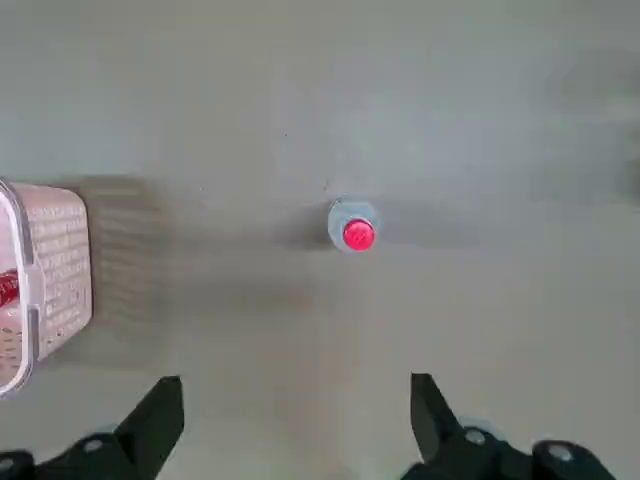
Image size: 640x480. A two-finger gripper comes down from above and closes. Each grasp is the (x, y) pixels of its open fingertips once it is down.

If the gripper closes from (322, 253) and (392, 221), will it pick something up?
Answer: Yes

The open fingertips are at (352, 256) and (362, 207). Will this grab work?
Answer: Yes

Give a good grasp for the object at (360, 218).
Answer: [[348, 258], [351, 203]]

